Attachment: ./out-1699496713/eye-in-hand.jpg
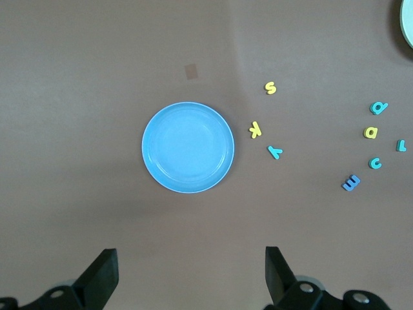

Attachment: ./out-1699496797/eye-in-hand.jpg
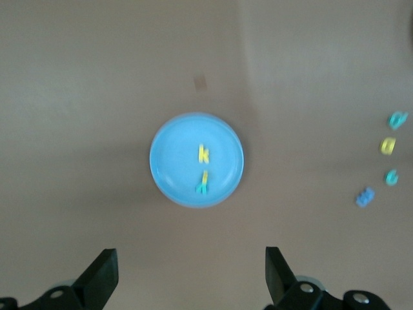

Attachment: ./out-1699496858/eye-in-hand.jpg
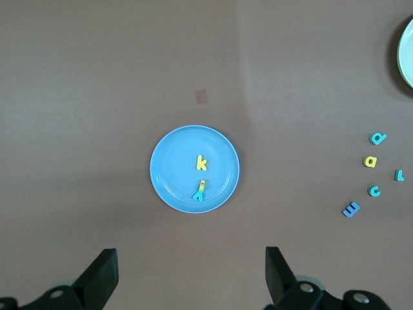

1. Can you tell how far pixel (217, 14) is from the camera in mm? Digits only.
543
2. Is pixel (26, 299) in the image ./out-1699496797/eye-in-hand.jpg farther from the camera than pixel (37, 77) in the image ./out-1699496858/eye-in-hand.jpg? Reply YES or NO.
YES
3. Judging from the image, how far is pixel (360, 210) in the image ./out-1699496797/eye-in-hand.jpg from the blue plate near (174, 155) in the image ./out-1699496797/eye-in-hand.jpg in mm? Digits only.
437
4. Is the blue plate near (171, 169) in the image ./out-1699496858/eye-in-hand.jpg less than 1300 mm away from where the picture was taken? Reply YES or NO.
YES
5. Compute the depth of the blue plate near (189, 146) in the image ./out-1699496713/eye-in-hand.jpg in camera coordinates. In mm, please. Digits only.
554
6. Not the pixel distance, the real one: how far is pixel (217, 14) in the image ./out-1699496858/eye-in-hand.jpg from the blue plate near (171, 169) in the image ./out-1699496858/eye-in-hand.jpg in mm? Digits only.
356
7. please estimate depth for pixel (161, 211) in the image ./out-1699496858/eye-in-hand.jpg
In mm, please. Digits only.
588
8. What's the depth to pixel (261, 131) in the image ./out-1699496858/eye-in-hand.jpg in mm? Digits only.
571
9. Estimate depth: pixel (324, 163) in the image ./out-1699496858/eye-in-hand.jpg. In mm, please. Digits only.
581
